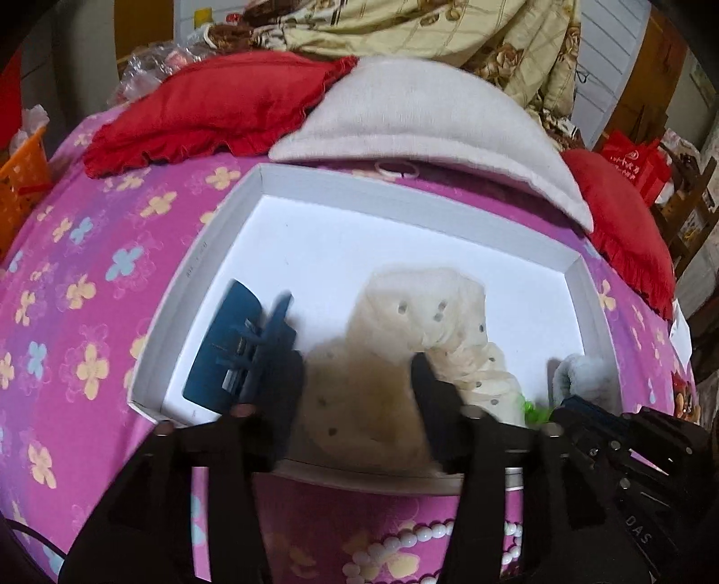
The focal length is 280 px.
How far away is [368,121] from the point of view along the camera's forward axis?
244 millimetres

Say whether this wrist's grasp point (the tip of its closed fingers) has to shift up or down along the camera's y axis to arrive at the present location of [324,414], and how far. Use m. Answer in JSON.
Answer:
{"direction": "down", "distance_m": 0.021}

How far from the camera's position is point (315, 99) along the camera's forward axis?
0.26 meters

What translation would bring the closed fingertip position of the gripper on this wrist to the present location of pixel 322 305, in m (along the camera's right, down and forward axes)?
(-0.022, -0.027, 0.054)

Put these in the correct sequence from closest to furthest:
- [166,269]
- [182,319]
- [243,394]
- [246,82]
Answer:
[243,394], [182,319], [166,269], [246,82]

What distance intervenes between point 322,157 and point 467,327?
21.4 centimetres

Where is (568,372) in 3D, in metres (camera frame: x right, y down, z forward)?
(0.155, 0.057, 0.152)

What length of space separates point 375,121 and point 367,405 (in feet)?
0.85

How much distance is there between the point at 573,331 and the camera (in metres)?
0.21

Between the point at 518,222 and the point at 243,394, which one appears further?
the point at 518,222

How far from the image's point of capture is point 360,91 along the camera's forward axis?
24.9 centimetres

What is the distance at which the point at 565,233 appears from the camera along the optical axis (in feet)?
0.96

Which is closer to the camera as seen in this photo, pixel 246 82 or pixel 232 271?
pixel 232 271

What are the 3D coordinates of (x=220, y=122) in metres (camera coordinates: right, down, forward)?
(-0.161, -0.205, 0.255)

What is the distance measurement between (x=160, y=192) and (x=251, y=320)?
220 millimetres

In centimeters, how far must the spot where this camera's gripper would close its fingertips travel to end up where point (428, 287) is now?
5.5

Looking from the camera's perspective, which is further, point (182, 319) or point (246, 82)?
point (246, 82)

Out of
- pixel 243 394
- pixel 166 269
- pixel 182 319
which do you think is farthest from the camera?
pixel 166 269

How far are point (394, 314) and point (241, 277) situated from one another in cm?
11.3

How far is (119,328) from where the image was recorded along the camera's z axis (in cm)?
14.6

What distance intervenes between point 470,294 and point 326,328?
90 mm

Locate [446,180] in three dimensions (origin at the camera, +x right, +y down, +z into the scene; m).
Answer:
(0.110, -0.137, 0.302)

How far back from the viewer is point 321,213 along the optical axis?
0.23 m

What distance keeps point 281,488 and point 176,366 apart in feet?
0.32

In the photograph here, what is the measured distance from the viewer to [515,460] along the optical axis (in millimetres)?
63

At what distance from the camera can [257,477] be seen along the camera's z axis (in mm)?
119

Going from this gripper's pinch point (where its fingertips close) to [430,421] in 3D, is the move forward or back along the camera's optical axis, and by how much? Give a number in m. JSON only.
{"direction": "back", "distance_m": 0.049}
